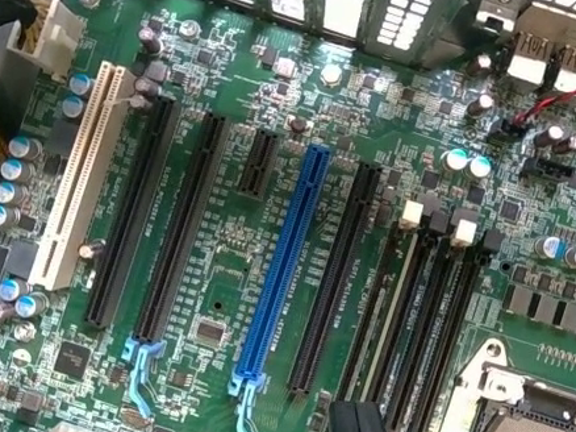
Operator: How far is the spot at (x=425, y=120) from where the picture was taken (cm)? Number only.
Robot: 20.3
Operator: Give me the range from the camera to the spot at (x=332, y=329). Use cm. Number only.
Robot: 20.1
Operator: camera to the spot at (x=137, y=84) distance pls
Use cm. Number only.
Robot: 19.7
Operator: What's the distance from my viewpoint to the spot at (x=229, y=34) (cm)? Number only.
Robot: 20.8
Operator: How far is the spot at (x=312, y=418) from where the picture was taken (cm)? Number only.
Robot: 20.0
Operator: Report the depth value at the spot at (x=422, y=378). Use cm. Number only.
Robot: 19.8
